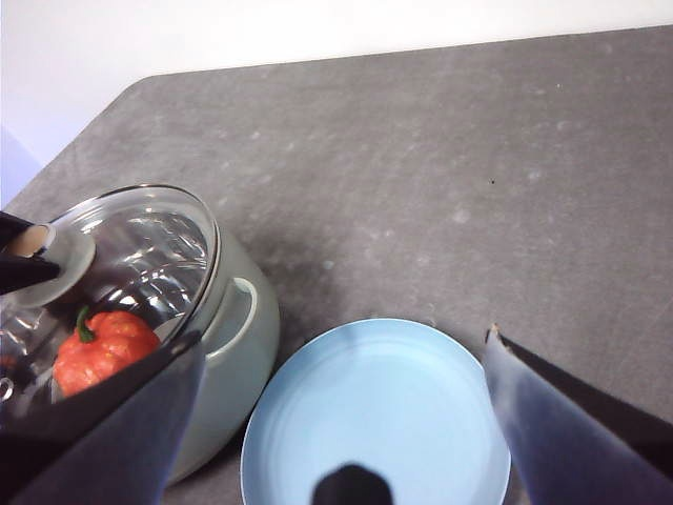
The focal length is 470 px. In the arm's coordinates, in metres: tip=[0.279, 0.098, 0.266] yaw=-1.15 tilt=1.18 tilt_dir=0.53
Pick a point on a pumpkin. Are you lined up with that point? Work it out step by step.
Pumpkin: pixel (103, 348)
Where the gripper would land if lowered vertically: below the picture
Offset right in the picture ≈ -0.231 m
Offset up in the picture ≈ 0.134 m
Picture right, in the arm's axes = (cos(yaw), sin(yaw)) = (cos(-1.15), sin(-1.15)) = (0.408, -0.913)
Picture up, in the arm's axes = (-sin(yaw), cos(yaw)) = (0.913, 0.408)
Move = offset right × picture right + offset up × picture up = -0.231 × (0.408, -0.913) + 0.134 × (0.913, 0.408) = (0.028, 0.266) m
New position = tip + move = (0.279, 0.098) + (0.028, 0.266) = (0.307, 0.364) m
Length of the move = √(0.028² + 0.266²) = 0.267 m
Lined up (within 0.02 m)? 0.267 ≥ 0.02, so no
